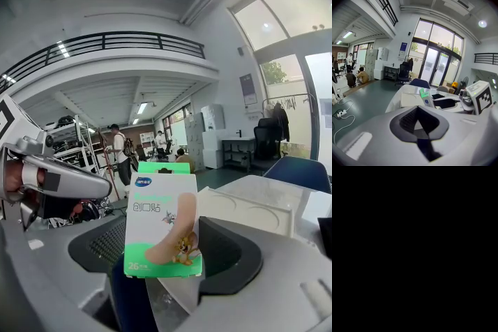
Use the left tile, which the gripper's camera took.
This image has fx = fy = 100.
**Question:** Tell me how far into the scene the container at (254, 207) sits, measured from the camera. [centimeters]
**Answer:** 19 centimeters.

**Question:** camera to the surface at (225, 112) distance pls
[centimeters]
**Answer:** Estimated at 234 centimeters.

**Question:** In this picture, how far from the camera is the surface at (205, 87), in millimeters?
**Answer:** 2606 millimeters.

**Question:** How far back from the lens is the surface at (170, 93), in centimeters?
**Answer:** About 328 centimeters from the camera.

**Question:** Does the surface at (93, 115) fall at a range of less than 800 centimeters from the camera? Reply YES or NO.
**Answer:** YES

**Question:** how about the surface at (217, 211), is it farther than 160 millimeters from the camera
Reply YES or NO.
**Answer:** YES

